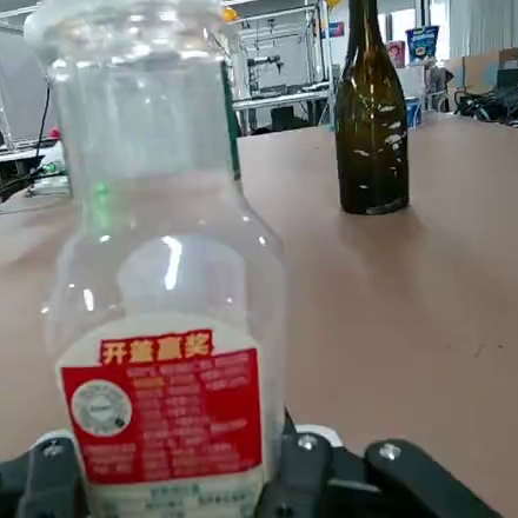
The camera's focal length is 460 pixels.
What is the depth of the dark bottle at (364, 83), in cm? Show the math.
Actual span ≈ 7.0 cm
Endpoints: (339, 84), (400, 82)
Span in the image = √((400 - 339)² + (84 - 82)²) = 61 px
Distance = focal length × actual span / span in the image = 460 × 7.0 / 61 = 52.8 cm
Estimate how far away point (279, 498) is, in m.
0.080
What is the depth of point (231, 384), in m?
0.092
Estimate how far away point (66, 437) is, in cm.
10.9
